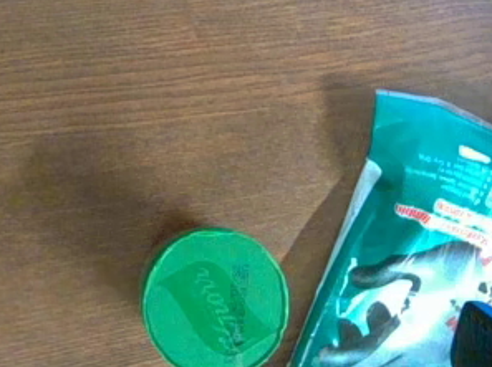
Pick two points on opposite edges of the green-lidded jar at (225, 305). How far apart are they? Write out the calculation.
Real size ~ 6.5 cm
Endpoints: (143, 305), (287, 305)
Size in the image = 287 - 143 = 144 px
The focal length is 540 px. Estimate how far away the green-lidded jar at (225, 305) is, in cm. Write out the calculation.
Depth = focal length * real size / size in the image = 540 * 6.5 / 144 = 24.4 cm
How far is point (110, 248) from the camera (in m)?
0.318
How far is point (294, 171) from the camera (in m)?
0.338
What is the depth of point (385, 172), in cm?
32.2
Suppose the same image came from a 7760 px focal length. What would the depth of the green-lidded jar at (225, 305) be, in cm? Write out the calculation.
Depth = focal length * real size / size in the image = 7760 * 6.5 / 144 = 350.3 cm
